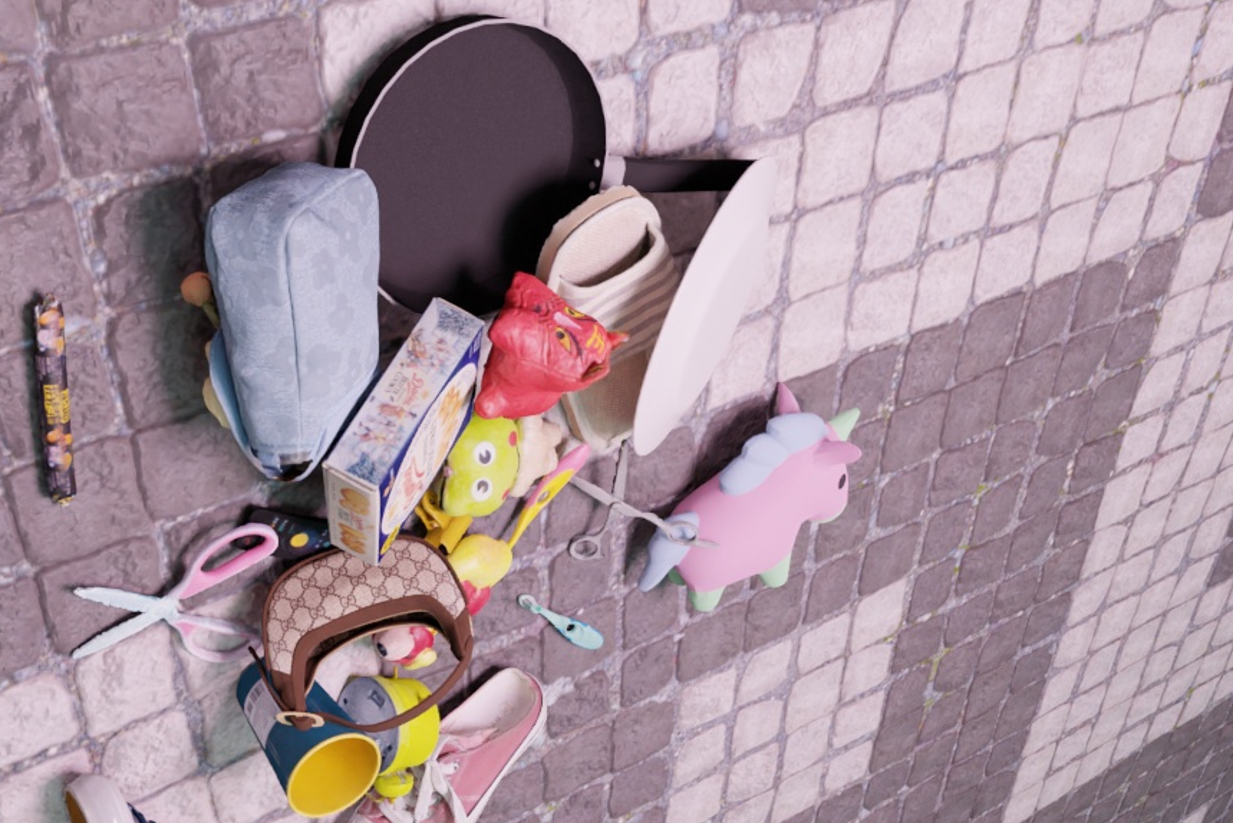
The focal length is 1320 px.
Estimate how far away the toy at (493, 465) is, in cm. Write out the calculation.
Edges: (444, 465), (555, 465)
Physical size parallel to the image plane ≈ 8.7 cm
Size in pixels = 555 - 444 = 111 px
Distance = focal length * physical size / size in pixels = 1320 * 8.7 / 111 = 103.5 cm
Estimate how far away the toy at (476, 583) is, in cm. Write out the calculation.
Edges: (500, 539), (394, 664)
Physical size parallel to the image plane ≈ 13.3 cm
Size in pixels = sqrt((500 - 394)^2 + (664 - 539)^2) = 164 px
Distance = focal length * physical size / size in pixels = 1320 * 13.3 / 164 = 107.0 cm
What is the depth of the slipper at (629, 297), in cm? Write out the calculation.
Edges: (634, 186), (562, 420)
Physical size parallel to the image plane ≈ 18.6 cm
Size in pixels = sqrt((634 - 562)^2 + (420 - 186)^2) = 245 px
Distance = focal length * physical size / size in pixels = 1320 * 18.6 / 245 = 100.2 cm
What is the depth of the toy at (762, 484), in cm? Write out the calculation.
Edges: (857, 409), (693, 609)
Physical size parallel to the image plane ≈ 23.4 cm
Size in pixels = sqrt((857 - 693)^2 + (609 - 409)^2) = 259 px
Distance = focal length * physical size / size in pixels = 1320 * 23.4 / 259 = 119.3 cm
